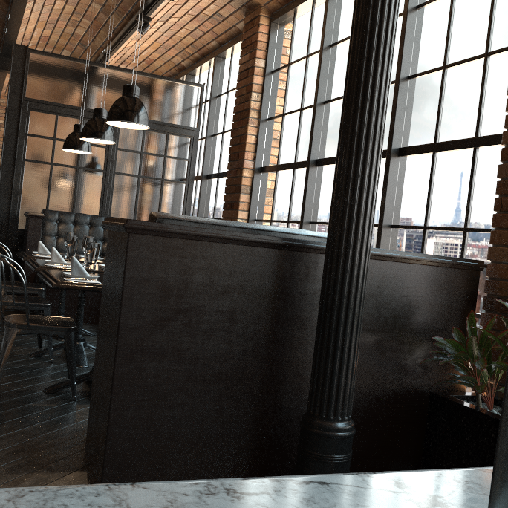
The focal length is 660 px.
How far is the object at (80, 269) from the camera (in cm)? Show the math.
Endpoints: (71, 257), (97, 278)
Actual size ~ 21.6 cm
Size in the image = sqrt((97 - 71)**2 + (278 - 257)**2) = 33 px
Depth = focal length * actual size / size in the image = 660 * 21.6 / 33 = 432.0 cm
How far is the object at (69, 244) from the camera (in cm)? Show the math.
Endpoints: (67, 232), (67, 259)
Actual size ~ 25.6 cm
Size in the image = 259 - 232 = 27 px
Depth = focal length * actual size / size in the image = 660 * 25.6 / 27 = 625.8 cm
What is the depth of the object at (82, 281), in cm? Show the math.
Endpoints: (63, 280), (101, 281)
Actual size ~ 23.4 cm
Size in the image = sqrt((101 - 63)**2 + (281 - 280)**2) = 38 px
Depth = focal length * actual size / size in the image = 660 * 23.4 / 38 = 406.4 cm
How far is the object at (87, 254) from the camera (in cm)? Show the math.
Endpoints: (88, 235), (86, 268)
Actual size ~ 27.0 cm
Size in the image = sqrt((88 - 86)**2 + (268 - 235)**2) = 33 px
Depth = focal length * actual size / size in the image = 660 * 27.0 / 33 = 540.0 cm
